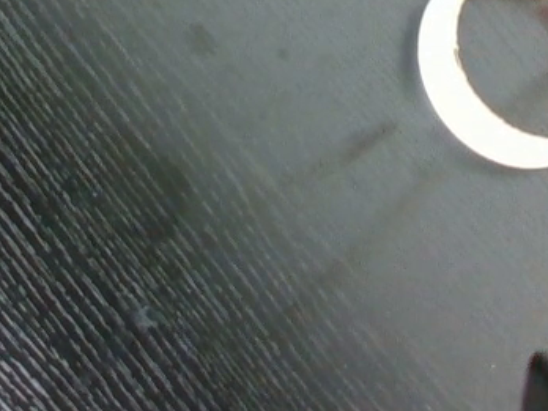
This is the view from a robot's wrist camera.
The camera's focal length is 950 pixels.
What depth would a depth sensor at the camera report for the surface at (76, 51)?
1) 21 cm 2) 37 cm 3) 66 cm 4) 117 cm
2)
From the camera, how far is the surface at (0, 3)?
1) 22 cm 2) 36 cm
2)
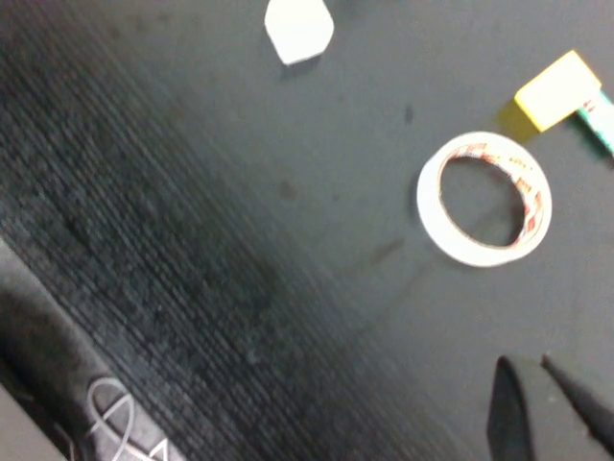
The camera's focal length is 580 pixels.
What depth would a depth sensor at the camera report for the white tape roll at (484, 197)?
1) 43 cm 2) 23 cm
1)
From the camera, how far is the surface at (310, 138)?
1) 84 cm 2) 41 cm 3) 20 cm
2)
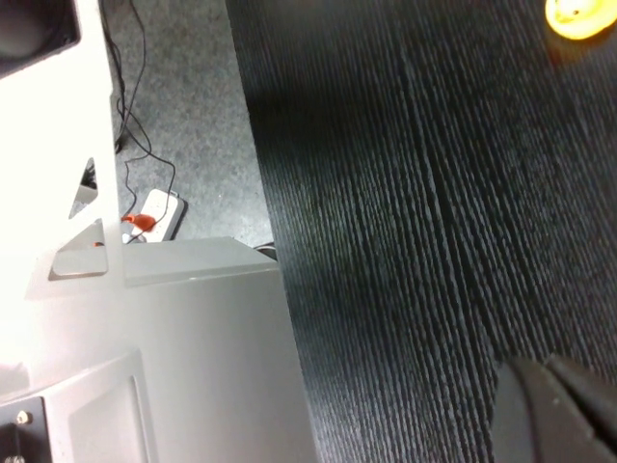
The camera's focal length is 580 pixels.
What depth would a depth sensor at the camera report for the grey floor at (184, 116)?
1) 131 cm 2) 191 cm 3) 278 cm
1)
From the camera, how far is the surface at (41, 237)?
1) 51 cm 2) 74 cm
1)
